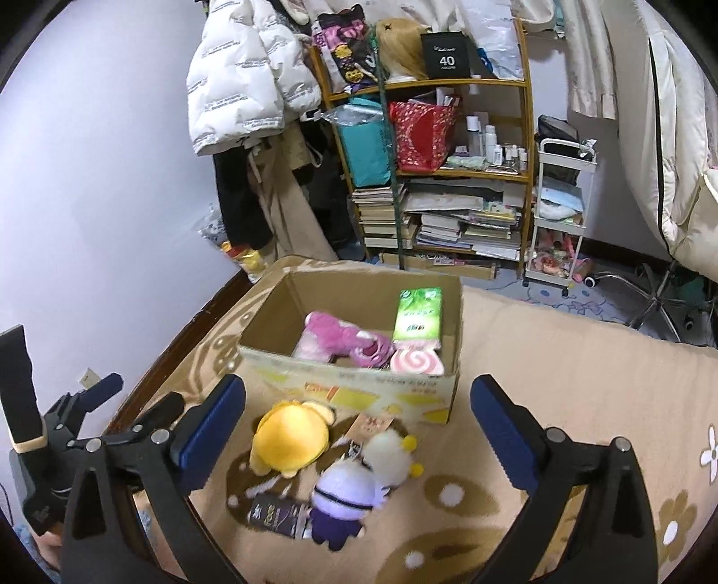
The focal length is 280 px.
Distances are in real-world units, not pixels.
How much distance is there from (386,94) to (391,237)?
0.578m

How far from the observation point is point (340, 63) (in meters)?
0.669

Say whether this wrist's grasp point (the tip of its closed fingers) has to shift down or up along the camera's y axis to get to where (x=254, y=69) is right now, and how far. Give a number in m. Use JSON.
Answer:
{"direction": "up", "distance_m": 0.704}

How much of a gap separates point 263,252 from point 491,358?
1.041 meters

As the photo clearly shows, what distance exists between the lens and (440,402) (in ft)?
0.838

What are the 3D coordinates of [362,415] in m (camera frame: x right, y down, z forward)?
(0.005, 0.146, 0.324)

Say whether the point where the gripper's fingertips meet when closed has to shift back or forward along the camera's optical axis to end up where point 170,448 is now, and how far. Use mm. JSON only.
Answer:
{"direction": "back", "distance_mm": 71}

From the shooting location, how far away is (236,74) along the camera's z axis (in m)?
0.548

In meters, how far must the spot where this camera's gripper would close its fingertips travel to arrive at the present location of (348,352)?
0.233

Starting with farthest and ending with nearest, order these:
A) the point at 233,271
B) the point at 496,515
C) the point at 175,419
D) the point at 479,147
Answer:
1. the point at 233,271
2. the point at 479,147
3. the point at 496,515
4. the point at 175,419

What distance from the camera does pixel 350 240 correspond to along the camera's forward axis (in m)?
1.307

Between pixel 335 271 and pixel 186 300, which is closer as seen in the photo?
pixel 335 271

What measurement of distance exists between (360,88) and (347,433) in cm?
97.9

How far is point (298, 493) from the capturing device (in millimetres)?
267

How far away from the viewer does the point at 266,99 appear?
0.616 m

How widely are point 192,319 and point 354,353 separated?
3.769 feet

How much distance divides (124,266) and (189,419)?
119.7 centimetres

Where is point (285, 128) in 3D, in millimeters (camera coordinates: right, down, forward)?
(-281, -655, 900)

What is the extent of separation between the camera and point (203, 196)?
106.6 centimetres

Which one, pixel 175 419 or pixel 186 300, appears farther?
pixel 186 300

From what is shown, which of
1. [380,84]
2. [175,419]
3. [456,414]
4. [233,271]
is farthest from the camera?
[233,271]

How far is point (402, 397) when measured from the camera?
0.865ft

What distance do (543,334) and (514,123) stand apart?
89.7 centimetres

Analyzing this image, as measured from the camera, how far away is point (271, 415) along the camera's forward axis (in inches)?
11.74

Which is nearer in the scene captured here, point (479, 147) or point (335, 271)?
point (335, 271)

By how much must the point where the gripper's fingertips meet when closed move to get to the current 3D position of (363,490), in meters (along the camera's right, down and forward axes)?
(0.005, 0.156, 0.101)

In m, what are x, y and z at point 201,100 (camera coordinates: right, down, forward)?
(-0.465, -0.585, 0.567)
